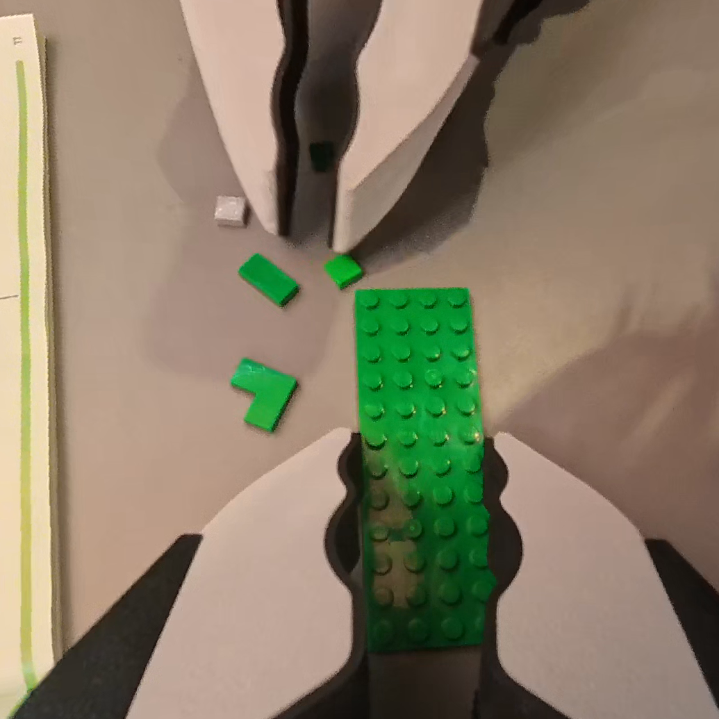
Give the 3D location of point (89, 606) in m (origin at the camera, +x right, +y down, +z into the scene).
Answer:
(-0.063, 0.059, 0.131)

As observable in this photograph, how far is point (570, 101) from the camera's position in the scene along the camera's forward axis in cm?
19.9

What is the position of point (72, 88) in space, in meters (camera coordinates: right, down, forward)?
(-0.086, -0.079, 0.206)

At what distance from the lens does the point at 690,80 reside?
0.660 feet

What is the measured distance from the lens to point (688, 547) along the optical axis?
0.421ft

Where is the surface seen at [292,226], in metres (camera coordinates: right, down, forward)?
(-0.018, -0.036, 0.180)

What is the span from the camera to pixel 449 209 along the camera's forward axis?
0.593 feet

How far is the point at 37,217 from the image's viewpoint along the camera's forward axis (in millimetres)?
180

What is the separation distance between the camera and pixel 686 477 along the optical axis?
0.450 feet

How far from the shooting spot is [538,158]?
189 mm

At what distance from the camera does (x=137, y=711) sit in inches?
2.45

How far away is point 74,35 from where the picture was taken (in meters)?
0.217

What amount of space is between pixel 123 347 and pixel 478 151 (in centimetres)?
12.2
